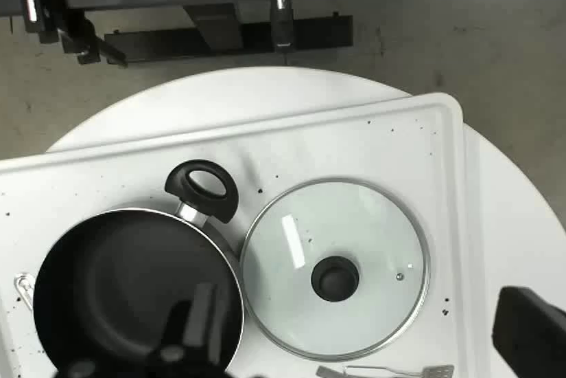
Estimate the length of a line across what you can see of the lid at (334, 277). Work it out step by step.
Real span ~ 24.3 cm
Endpoints: (328, 181), (340, 359)
Apparent span = sqrt((340 - 328)**2 + (359 - 181)**2) = 178 px
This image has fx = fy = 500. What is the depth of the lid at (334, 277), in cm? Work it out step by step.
Depth = focal length * real span / apparent span = 500 * 24.3 / 178 = 68.3 cm
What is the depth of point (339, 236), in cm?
65.4
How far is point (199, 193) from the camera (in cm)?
54.1
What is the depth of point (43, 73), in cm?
135.7
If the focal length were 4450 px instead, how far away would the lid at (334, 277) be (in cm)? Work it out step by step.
Depth = focal length * real span / apparent span = 4450 * 24.3 / 178 = 607.5 cm
